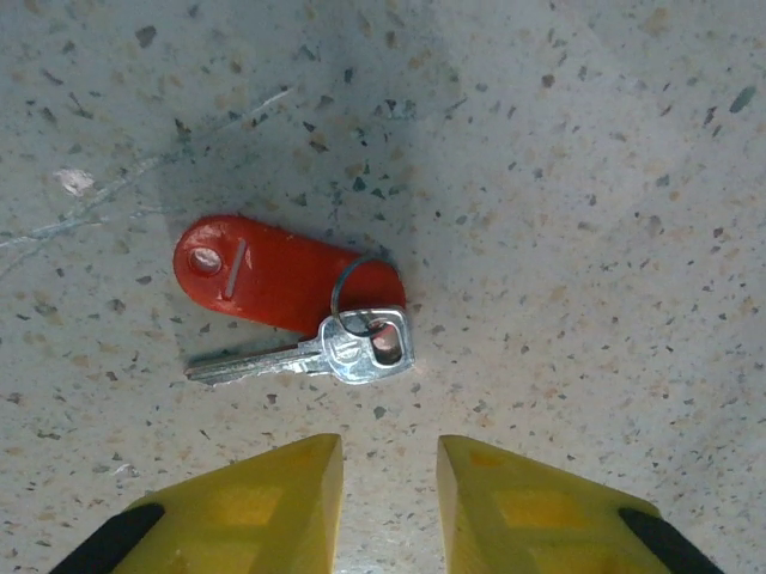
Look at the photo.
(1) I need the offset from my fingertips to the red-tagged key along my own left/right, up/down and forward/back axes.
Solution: left by 30 millimeters, then up by 33 millimeters, then forward by 18 millimeters
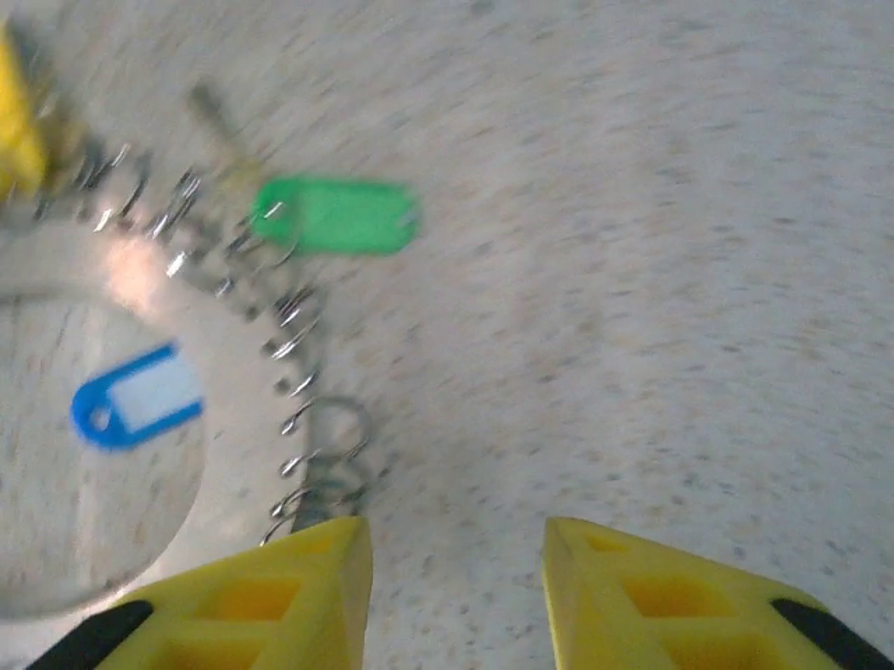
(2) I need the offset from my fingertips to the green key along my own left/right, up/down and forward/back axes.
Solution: left by 42 millimeters, then up by 34 millimeters, then forward by 93 millimeters
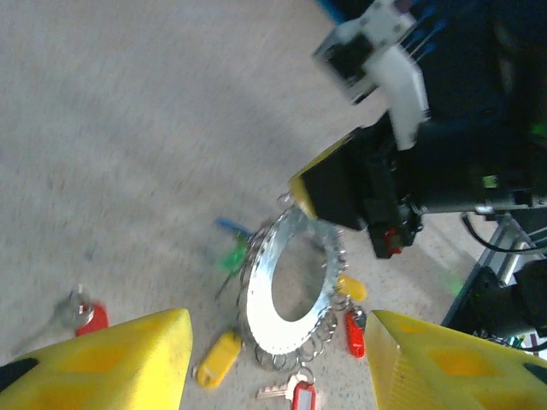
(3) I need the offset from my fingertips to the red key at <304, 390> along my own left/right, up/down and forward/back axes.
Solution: right by 25 millimeters, then down by 217 millimeters, then forward by 125 millimeters
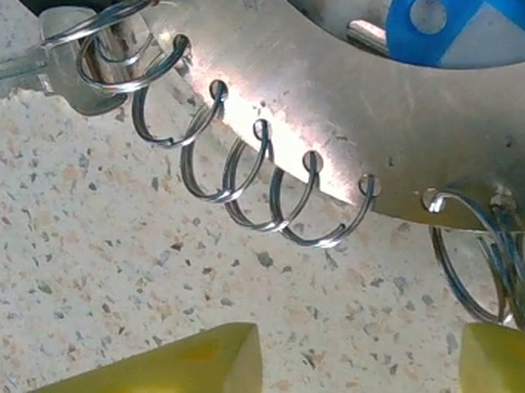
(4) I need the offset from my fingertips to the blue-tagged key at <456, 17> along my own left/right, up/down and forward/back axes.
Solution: right by 15 millimeters, then up by 49 millimeters, then forward by 21 millimeters
